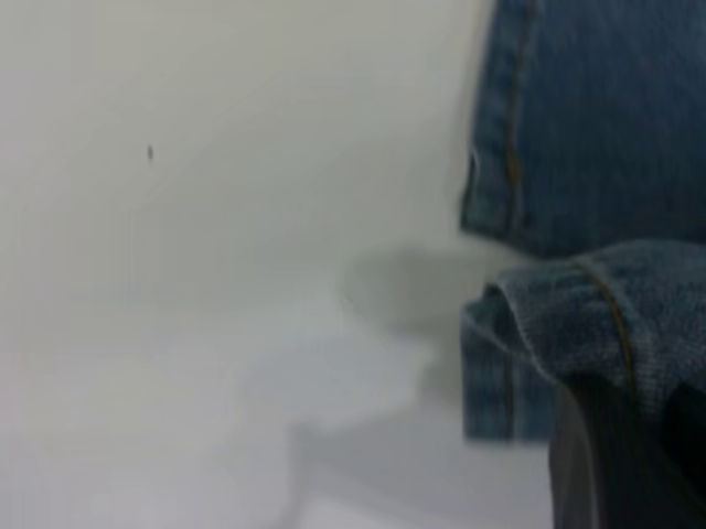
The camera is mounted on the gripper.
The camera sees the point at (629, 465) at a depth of 4 inches.
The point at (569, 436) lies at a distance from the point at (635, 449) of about 1 inch.
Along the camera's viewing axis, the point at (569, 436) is 5 inches out.
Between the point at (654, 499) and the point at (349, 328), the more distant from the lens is the point at (349, 328).
